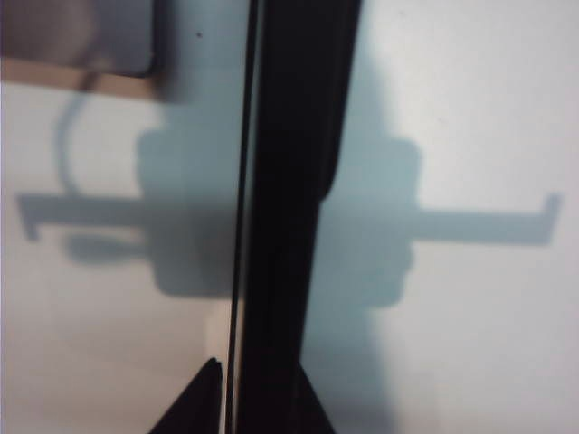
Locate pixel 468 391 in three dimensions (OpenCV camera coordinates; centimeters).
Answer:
(7.2, 7.3, 17.2)

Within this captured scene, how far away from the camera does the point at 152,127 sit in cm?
13.7

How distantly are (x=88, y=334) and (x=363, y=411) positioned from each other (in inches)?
4.83

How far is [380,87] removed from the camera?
0.417 feet

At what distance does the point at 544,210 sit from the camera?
13.8 cm

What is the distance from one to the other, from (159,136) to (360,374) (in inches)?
4.84

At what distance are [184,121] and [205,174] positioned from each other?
19 mm

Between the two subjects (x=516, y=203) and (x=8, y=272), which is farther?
(x=8, y=272)

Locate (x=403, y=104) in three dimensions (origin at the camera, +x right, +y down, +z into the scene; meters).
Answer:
(0.034, -0.035, 0.128)

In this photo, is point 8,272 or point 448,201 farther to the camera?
point 8,272

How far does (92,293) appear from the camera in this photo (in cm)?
16.5

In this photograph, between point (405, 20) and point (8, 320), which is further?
point (8, 320)

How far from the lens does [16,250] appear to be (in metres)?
0.160

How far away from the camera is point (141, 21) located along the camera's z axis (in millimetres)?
107

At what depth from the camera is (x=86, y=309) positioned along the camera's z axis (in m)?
0.169

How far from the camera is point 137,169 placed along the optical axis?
0.143 m

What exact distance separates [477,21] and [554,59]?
2.5cm

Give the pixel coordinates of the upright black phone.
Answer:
[289, 181]
